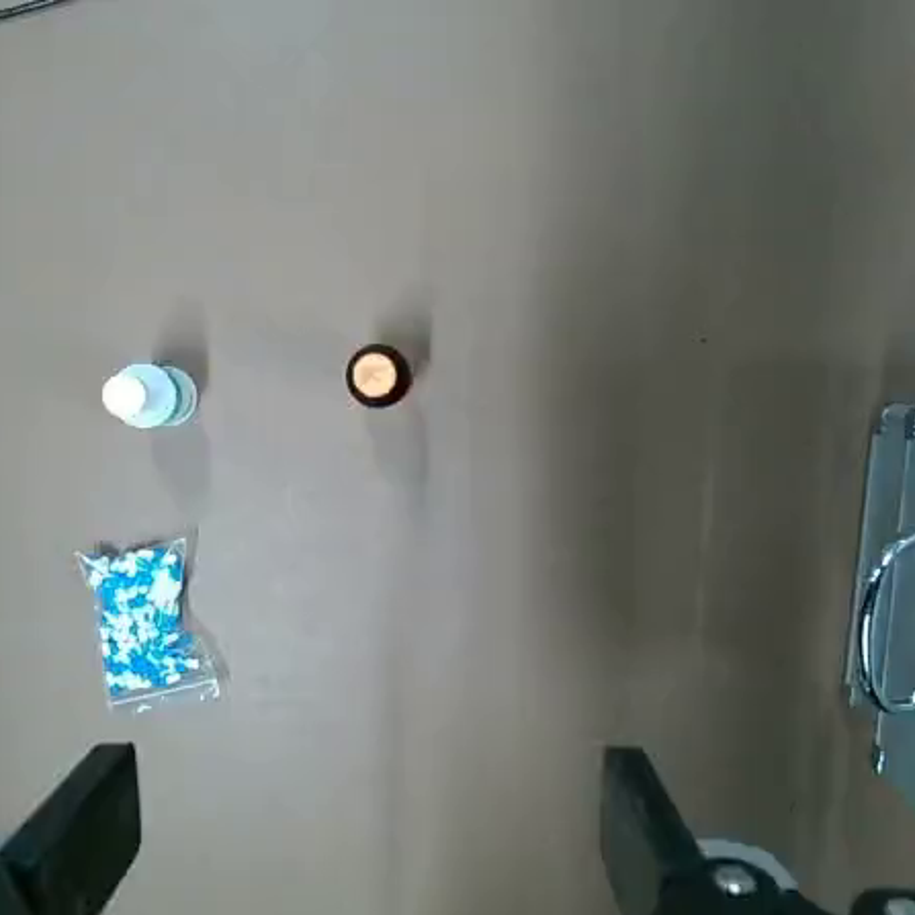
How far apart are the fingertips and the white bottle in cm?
approx. 44.4cm
